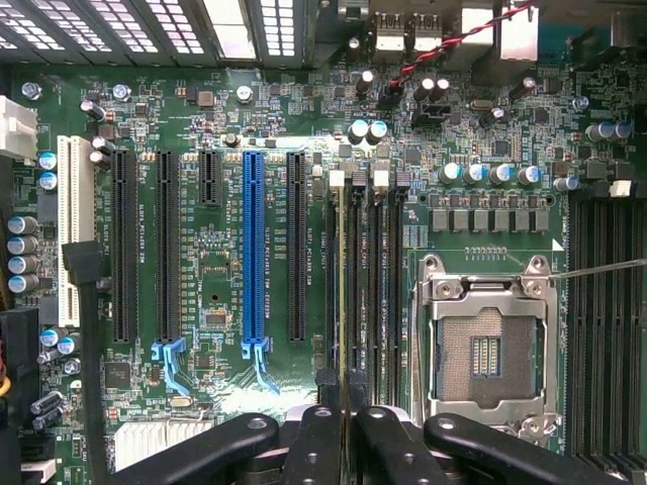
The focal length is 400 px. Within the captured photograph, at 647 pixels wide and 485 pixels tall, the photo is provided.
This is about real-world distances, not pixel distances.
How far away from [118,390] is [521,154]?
0.235 metres

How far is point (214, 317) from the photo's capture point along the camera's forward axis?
0.196 metres

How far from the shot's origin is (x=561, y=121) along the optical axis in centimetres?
20.5

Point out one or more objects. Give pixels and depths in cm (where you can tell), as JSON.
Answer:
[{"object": "empty processor socket", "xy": [487, 354], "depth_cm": 20.1}, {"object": "ram", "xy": [342, 304]}]

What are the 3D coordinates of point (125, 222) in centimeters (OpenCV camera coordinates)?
(-9.4, -1.2, 18.9)

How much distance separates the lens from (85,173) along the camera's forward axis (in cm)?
18.3

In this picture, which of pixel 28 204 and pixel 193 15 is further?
pixel 28 204

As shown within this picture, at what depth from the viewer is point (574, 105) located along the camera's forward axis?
20.5cm

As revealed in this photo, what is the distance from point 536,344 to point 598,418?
0.172 ft

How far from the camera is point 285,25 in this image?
15.8cm

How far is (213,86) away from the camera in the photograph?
195 mm

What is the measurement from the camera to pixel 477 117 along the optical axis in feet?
0.663

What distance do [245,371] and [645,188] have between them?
21.3 centimetres

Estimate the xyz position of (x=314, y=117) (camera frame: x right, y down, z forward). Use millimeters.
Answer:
(-4, -64, 197)

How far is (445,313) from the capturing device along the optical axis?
7.73 inches

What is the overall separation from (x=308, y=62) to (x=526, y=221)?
0.133 m
